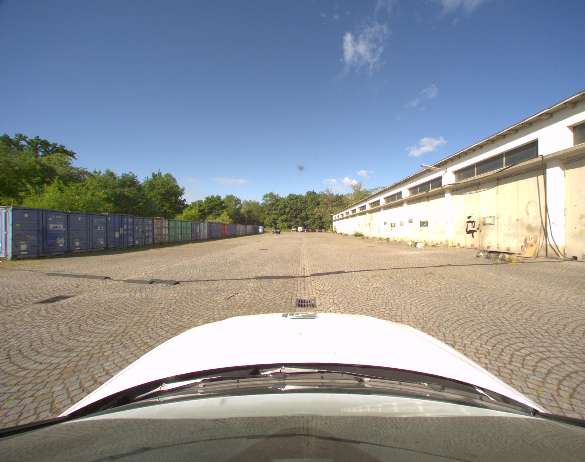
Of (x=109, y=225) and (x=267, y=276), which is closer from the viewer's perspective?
(x=267, y=276)

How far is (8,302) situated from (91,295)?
4.95ft

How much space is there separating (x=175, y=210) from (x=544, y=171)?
209 feet

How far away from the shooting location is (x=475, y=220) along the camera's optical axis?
1231 cm

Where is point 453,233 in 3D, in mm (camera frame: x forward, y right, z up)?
(14054, 10108, -244)

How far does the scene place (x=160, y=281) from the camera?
6427mm

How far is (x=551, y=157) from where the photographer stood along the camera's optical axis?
27.3 feet

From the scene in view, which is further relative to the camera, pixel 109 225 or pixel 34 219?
pixel 109 225

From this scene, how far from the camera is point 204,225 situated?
31.6 meters

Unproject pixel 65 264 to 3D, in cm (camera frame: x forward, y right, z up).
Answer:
(1006, -1061, -157)

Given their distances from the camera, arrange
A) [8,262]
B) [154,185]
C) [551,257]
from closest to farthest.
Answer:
[551,257], [8,262], [154,185]

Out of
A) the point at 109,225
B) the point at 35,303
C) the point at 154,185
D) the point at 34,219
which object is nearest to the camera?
the point at 35,303

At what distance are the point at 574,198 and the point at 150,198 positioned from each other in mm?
54197

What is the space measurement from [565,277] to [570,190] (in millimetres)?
4657

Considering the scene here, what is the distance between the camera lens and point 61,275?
7556mm

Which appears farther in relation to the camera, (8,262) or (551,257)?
(8,262)

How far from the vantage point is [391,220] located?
78.7ft

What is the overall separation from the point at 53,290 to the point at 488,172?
57.1 ft

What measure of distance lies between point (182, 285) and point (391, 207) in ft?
74.6

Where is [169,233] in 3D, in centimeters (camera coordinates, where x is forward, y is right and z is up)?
(2297, -1332, -38)

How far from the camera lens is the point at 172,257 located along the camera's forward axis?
12642mm

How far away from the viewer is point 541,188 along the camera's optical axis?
885 cm

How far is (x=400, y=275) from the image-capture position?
665 centimetres
